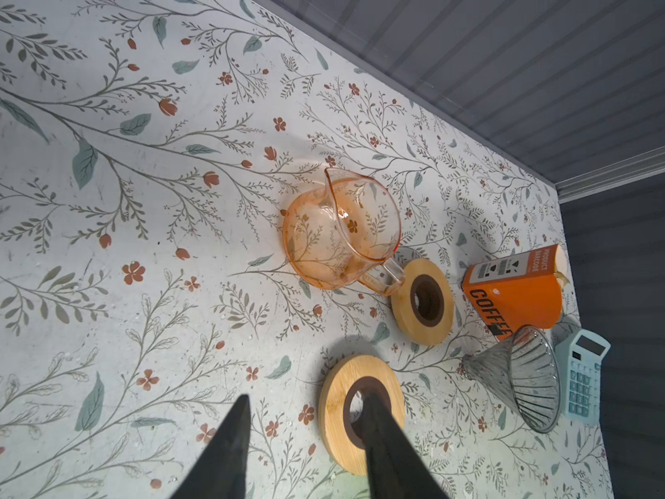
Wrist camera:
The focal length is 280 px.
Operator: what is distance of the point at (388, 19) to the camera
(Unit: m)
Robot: 0.409 m
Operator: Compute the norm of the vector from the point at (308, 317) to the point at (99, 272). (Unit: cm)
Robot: 18.7 cm
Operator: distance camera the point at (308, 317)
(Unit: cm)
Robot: 29.3 cm
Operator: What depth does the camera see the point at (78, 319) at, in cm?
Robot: 18.8 cm
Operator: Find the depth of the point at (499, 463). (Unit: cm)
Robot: 41.2 cm
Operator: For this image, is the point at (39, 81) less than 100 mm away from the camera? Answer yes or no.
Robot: no
